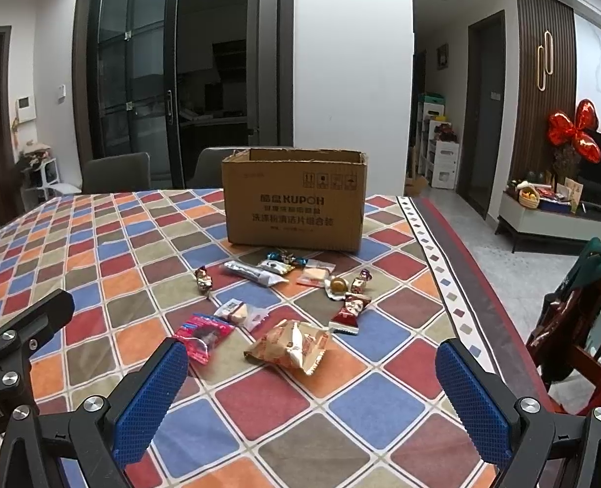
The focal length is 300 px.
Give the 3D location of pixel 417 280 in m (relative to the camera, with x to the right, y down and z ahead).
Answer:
(0.174, 0.054, 0.427)

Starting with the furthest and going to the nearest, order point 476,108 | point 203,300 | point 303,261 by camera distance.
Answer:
1. point 476,108
2. point 303,261
3. point 203,300

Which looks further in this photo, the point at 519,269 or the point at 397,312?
the point at 519,269

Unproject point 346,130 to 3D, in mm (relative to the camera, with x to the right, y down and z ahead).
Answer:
(226, -569, 1434)

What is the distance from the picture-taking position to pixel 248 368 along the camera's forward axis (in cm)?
29.0

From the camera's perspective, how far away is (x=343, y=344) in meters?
0.320

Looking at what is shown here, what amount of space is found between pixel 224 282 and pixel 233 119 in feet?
10.749

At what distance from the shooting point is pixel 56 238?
1.941ft

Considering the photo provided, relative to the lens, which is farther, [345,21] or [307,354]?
[345,21]

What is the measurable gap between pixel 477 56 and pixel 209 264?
11.738 ft

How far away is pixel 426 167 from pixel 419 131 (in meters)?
0.576

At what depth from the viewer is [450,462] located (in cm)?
18.0

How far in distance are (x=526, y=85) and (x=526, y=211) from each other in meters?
1.053

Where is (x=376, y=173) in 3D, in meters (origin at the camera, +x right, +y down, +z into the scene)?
(0.392, -0.367, 1.514)

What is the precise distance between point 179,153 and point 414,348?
177.5 centimetres

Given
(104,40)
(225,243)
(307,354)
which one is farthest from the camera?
(104,40)

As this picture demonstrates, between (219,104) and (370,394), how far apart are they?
12.711ft

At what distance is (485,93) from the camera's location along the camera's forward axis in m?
2.467

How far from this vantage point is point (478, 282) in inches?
15.97

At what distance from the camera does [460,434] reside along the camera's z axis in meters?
0.202

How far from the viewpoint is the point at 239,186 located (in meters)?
0.478

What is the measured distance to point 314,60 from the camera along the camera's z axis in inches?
50.78
